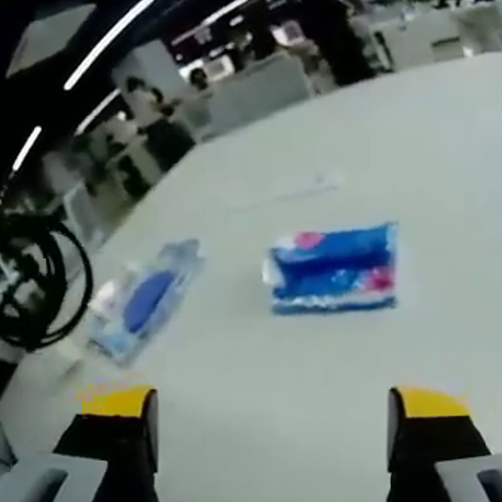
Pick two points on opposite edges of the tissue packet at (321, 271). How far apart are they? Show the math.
Actual size ≈ 13.7 cm
Edges: (263, 278), (396, 264)
Size in pixels = √((396 − 263)² + (278 − 264)²) = 134 px
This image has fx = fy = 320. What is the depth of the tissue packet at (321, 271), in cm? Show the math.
Depth = focal length × actual size ÷ size in pixels = 320 × 13.7 ÷ 134 = 32.7 cm
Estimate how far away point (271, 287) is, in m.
0.357
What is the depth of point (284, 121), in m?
0.878
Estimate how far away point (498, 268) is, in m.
0.218
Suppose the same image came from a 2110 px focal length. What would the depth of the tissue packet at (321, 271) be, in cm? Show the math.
Depth = focal length × actual size ÷ size in pixels = 2110 × 13.7 ÷ 134 = 215.7 cm
